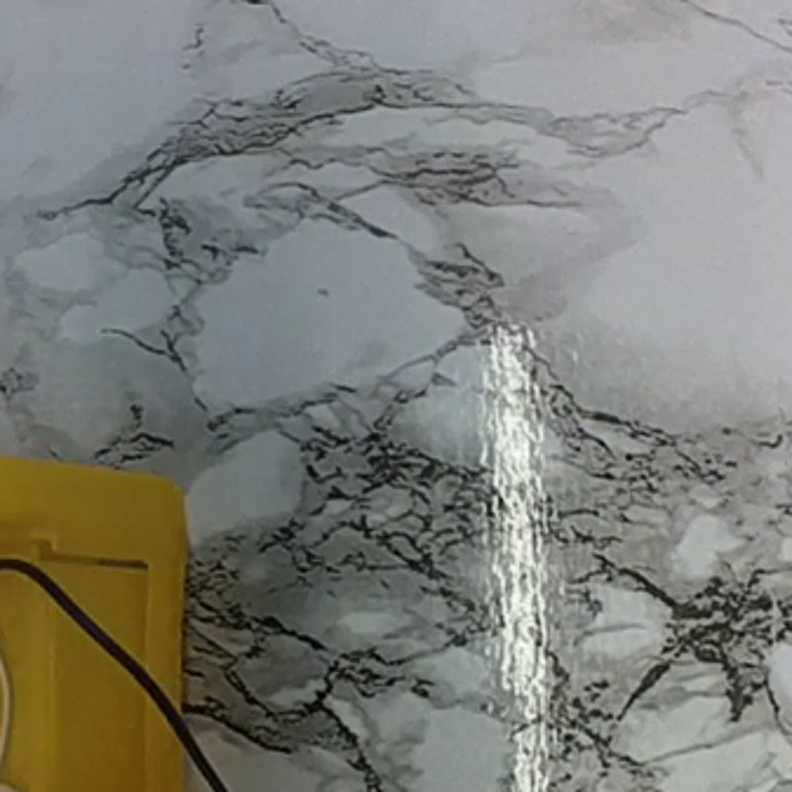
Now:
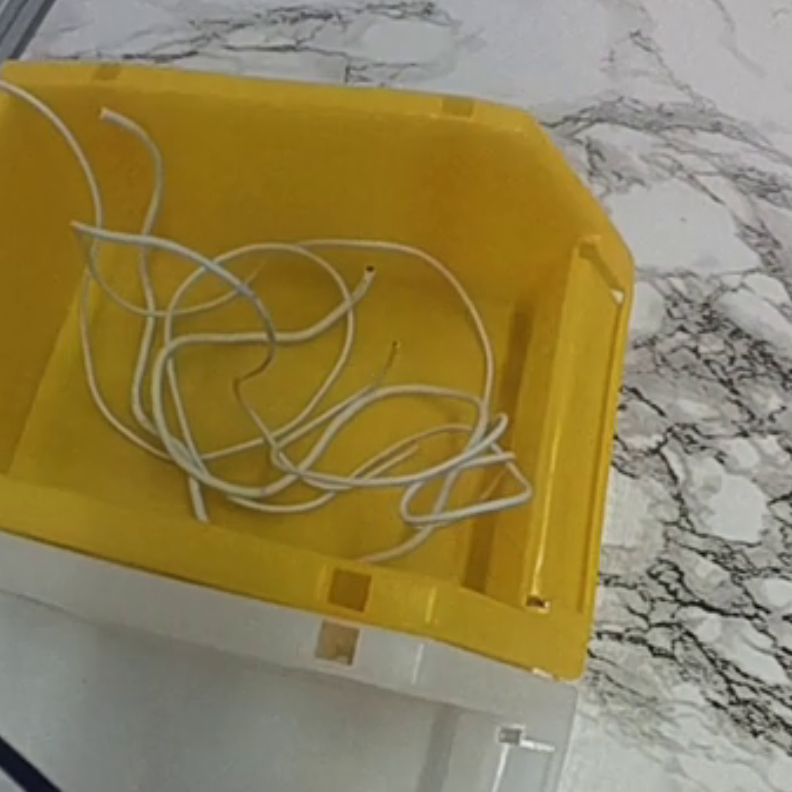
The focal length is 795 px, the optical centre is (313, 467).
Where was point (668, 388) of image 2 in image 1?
[324, 603]
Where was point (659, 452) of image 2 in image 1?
[321, 706]
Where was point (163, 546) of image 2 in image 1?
out of view
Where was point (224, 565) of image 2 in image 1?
out of view
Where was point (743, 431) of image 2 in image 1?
[457, 636]
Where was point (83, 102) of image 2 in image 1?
out of view
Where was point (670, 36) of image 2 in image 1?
out of view
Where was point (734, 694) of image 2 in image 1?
out of view
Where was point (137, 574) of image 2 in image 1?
out of view
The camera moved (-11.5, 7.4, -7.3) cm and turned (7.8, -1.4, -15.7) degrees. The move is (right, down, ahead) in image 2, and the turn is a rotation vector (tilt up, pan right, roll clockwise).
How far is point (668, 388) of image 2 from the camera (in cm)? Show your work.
Same point in image 1: (324, 603)
Lens distortion: too large to triangulate
Depth ≈ 22.9 cm
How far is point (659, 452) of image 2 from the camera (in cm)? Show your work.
Same point in image 1: (321, 706)
Lens distortion: too large to triangulate
Depth ≈ 22.4 cm
